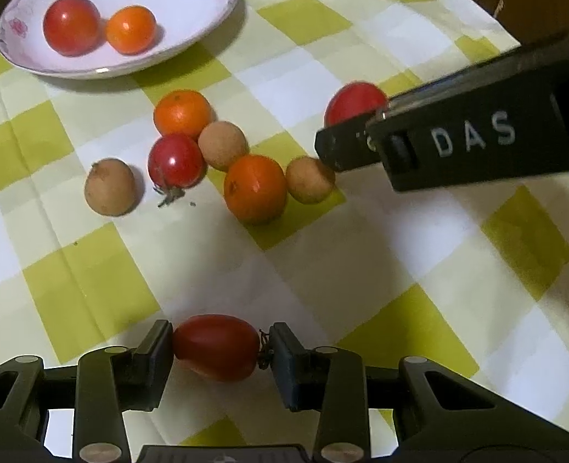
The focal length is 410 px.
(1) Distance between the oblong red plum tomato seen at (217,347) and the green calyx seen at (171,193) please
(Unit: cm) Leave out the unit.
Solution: 9.6
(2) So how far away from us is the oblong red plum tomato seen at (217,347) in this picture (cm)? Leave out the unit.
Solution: 14.0
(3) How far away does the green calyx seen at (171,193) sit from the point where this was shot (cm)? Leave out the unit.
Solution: 20.6
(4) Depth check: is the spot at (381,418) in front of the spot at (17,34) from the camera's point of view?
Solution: yes
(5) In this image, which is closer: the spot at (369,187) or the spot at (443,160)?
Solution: spot at (443,160)
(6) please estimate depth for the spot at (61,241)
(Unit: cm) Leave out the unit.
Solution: 19.3
